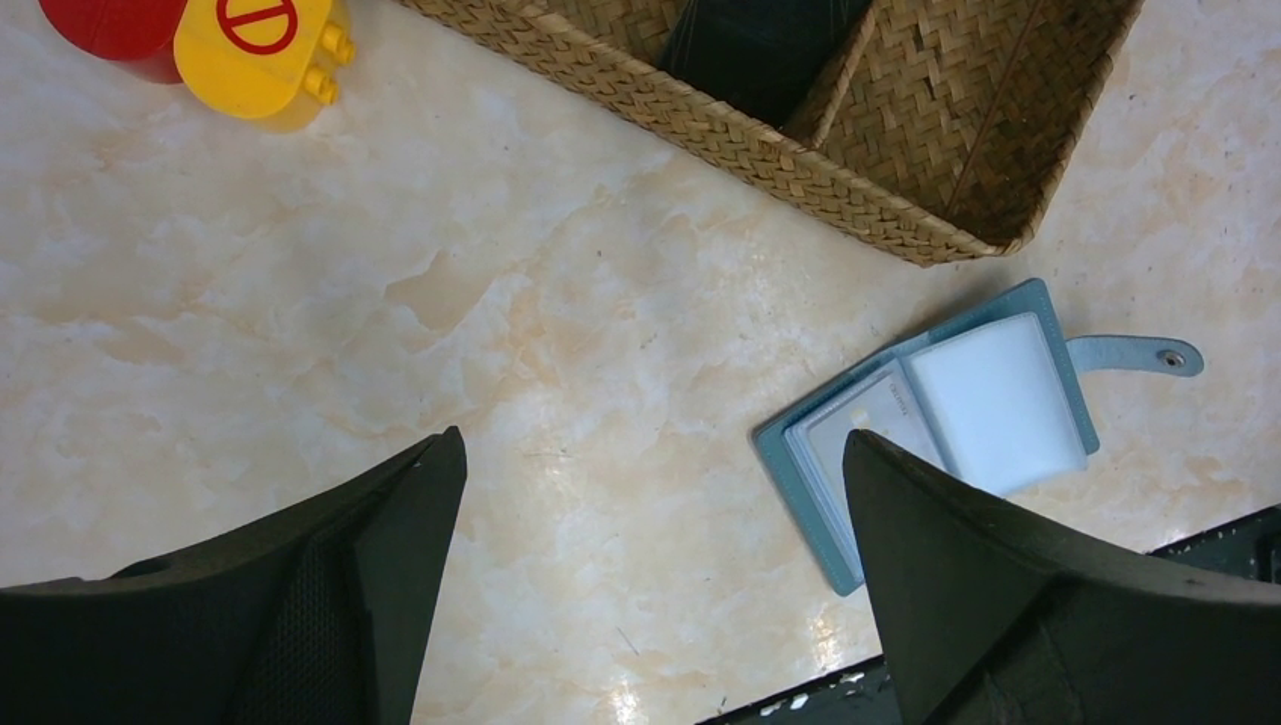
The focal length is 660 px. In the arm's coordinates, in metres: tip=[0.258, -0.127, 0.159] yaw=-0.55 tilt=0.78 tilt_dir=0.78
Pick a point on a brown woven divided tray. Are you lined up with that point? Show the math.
Brown woven divided tray: pixel (919, 157)
Going straight down, the gripper lands at: (576, 368)
Error right in the picture ≈ 0.162 m
Error up in the picture ≈ 0.097 m
Picture right, in the arm's axes = (cos(yaw), sin(yaw)) = (cos(-0.55), sin(-0.55)) = (0.853, -0.523)
Picture up, in the arm's axes = (-sin(yaw), cos(yaw)) = (0.523, 0.853)
Move = error right × picture right + error up × picture up = 0.162 × (0.853, -0.523) + 0.097 × (0.523, 0.853) = (0.189, -0.002) m
Goal = tip + move = (0.258, -0.127) + (0.189, -0.002) = (0.447, -0.129) m
Length of the move = √(0.189² + (-0.002)²) = 0.189 m
Lined up (within 0.02 m)? 0.189 ≥ 0.02, so no
